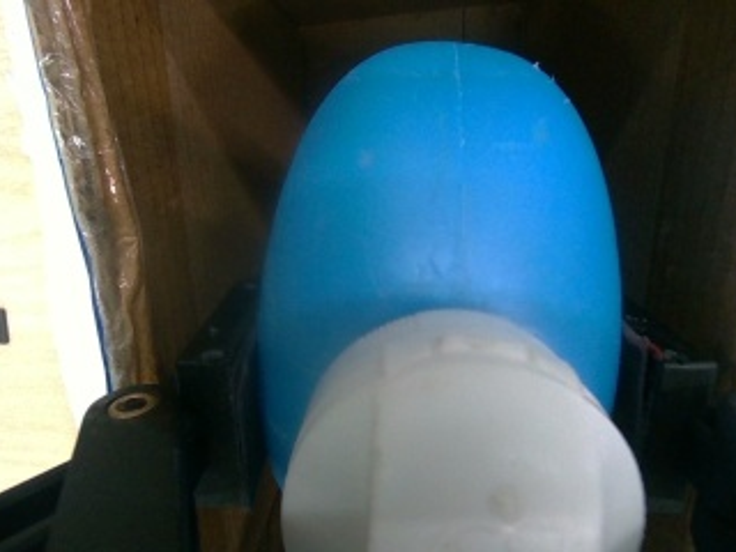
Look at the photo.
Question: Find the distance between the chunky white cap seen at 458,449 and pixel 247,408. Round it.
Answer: roughly 4 cm

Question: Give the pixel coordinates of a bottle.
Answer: 447,263

